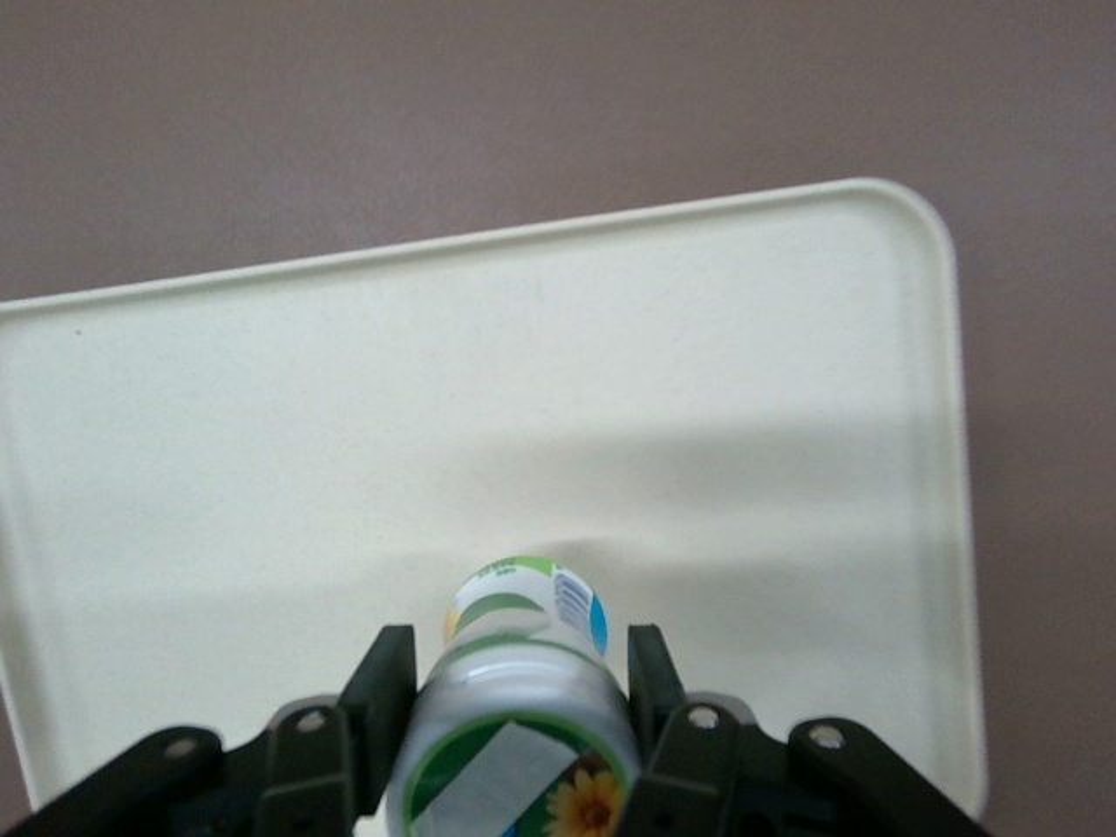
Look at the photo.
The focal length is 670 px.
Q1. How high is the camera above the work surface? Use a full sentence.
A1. The camera is 25.9 cm above the work surface.

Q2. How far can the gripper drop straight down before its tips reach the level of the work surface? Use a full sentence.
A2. The fingertips are 11.2 cm off the work surface.

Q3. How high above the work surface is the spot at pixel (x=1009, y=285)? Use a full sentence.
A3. The spot at pixel (x=1009, y=285) is 0.0 cm above the work surface.

